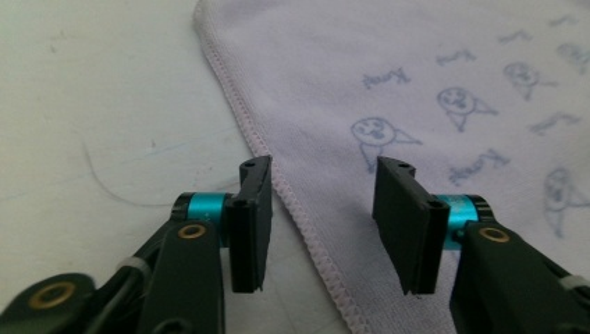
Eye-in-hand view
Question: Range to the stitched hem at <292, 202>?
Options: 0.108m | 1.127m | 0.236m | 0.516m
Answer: 0.108m

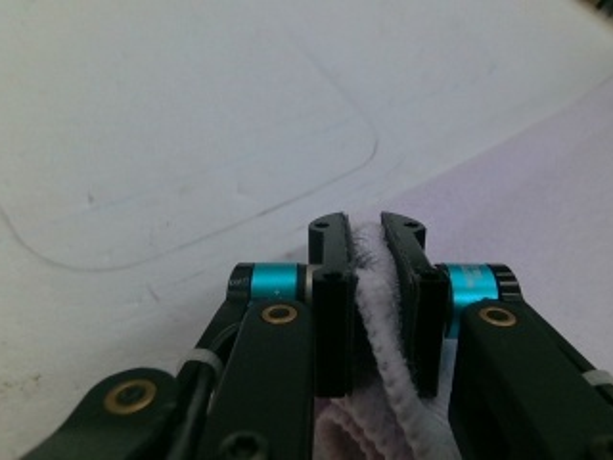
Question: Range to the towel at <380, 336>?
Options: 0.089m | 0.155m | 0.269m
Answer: 0.089m

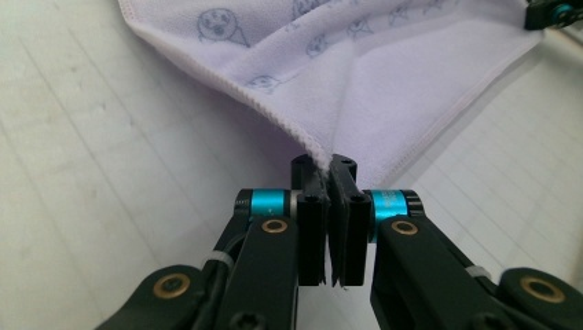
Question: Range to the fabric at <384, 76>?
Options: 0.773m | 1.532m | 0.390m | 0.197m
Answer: 0.197m

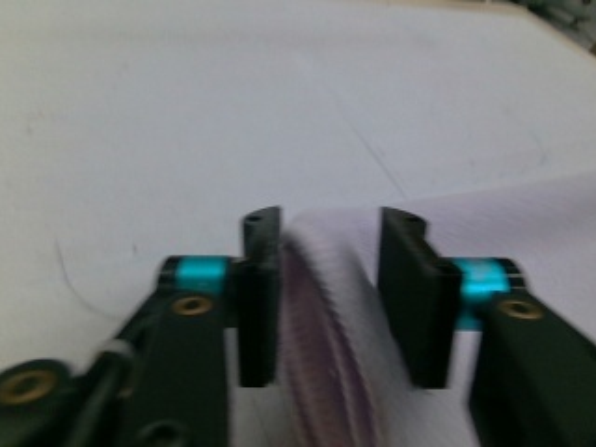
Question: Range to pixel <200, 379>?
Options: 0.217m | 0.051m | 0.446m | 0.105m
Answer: 0.051m

